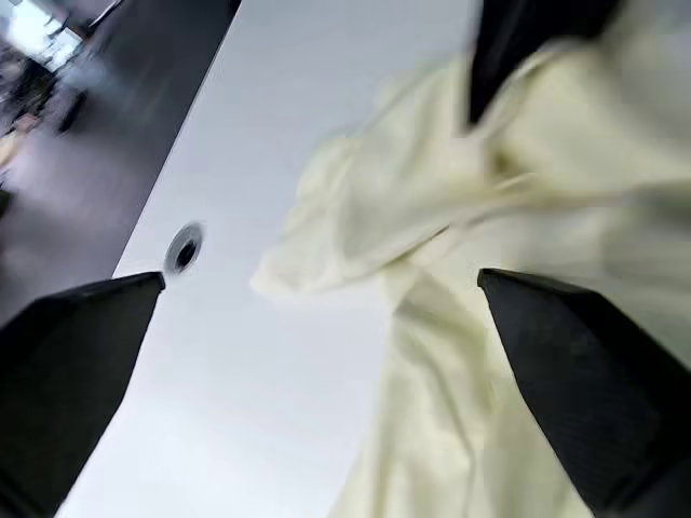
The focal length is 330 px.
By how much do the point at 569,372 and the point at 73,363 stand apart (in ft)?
0.31

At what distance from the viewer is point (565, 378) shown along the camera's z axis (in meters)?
0.06

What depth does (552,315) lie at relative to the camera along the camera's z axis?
67mm

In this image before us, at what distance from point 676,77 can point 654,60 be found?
0.44 inches

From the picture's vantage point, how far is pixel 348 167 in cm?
24.4

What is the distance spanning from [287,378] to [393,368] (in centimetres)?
9.3

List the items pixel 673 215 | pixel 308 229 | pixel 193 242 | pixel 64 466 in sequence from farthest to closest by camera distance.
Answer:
pixel 193 242 → pixel 308 229 → pixel 673 215 → pixel 64 466

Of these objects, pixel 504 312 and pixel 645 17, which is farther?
pixel 645 17

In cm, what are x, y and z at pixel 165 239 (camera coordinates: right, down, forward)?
(-22.1, -4.4, 40.2)

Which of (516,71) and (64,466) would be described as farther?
(516,71)

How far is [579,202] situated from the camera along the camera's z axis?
14.1cm

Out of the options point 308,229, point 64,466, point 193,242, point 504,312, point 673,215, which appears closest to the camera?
point 64,466

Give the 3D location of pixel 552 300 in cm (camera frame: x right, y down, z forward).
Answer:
(4.2, 0.5, 6.6)

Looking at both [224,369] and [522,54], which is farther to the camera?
[224,369]

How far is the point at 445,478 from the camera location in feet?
0.47

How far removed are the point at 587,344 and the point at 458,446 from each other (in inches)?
4.18

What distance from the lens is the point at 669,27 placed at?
0.455 feet

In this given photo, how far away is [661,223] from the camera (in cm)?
12.1

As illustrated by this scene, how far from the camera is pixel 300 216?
0.888ft

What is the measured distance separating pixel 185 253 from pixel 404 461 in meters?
0.32

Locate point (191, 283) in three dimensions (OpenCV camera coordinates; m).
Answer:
(-0.163, 0.009, 0.346)

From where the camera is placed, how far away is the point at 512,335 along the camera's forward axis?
0.08 metres

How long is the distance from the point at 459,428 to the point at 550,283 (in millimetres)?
95
